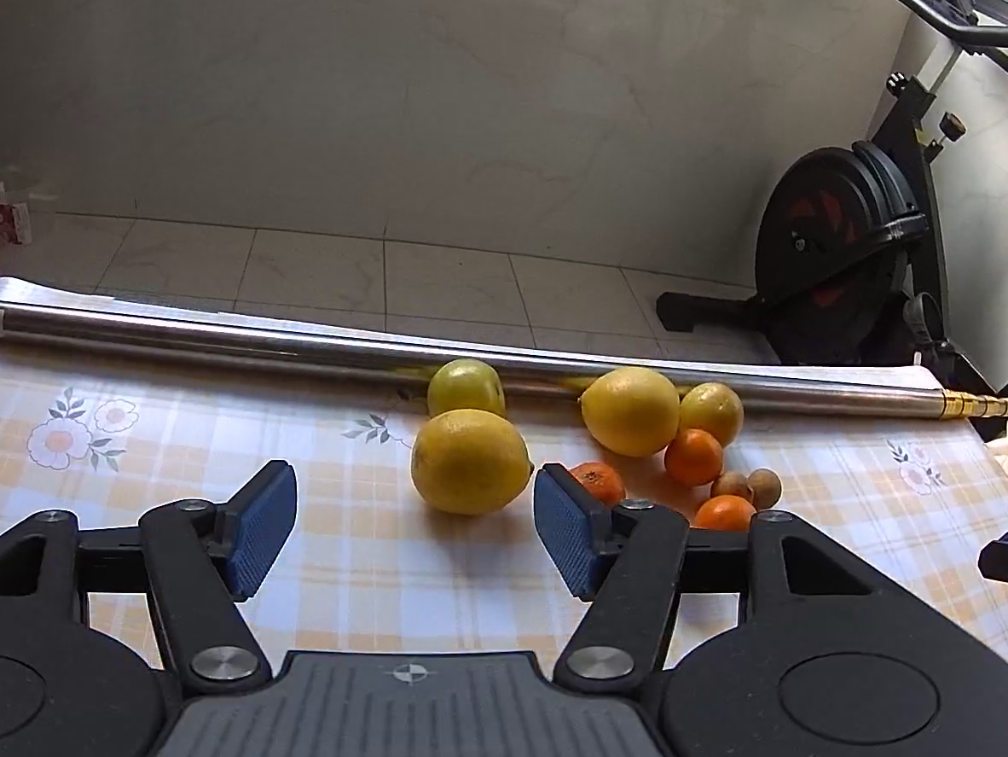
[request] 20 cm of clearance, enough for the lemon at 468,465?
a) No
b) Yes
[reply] b)
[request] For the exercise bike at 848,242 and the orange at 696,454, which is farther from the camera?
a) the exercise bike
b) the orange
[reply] a)
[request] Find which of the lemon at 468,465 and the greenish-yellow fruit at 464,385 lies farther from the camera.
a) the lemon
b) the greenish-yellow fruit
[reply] b)
